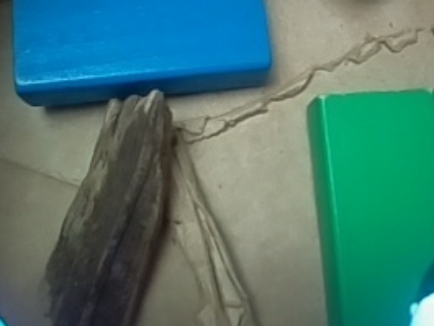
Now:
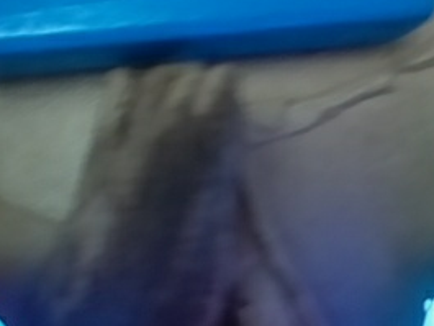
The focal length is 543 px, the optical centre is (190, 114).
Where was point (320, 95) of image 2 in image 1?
[225, 115]
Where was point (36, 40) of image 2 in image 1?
[74, 82]
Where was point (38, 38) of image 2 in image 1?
[75, 81]
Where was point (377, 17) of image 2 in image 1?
[239, 68]
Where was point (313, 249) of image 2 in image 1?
[223, 200]
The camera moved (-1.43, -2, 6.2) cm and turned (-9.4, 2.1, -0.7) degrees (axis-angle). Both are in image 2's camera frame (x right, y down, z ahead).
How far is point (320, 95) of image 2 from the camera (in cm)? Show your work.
Match in image 1: (225, 115)
Lens distortion: small
Without the rotation = (225, 115) rotated by (9.4, -2.1, 0.7) degrees = (206, 26)
Disparity in x = 206 - 320 = -114 px
Pixels from centre = 206 - 190 = 16 px
Depth = (focal length * move right - pixels from centre * move ahead) / disparity = (543 * (-1.43) - 16 * 6.2) / (-114) = (-776.49 - 99.2) / (-114) = -875.69 / (-114) = 7.7 cm
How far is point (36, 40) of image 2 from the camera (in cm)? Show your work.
Match in image 1: (74, 82)
Lens distortion: small
Without the rotation = (74, 82) rotated by (9.4, -2.1, 0.7) degrees = (51, -11)
Disparity in y = -11 - 40 = -51 px
Pixels from centre = -11 - 114 = -125 px
Depth = (focal length * move down - pixels from centre * move ahead) / disparity = (543 * (-2) - (-125) * 6.2) / (-51) = (-1086 - (-775)) / (-51) = -311 / (-51) = 6.1 cm
